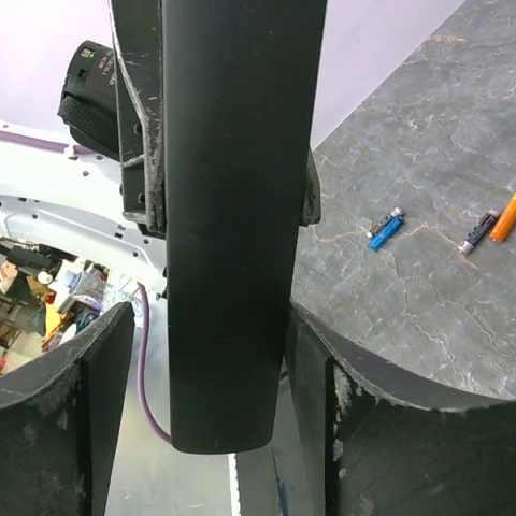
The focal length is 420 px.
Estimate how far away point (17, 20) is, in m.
0.585
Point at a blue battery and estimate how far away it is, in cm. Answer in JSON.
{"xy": [389, 230], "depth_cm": 43.2}
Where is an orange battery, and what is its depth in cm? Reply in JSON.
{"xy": [513, 209], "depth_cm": 33.3}
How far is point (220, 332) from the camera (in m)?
0.128
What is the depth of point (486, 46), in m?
0.459
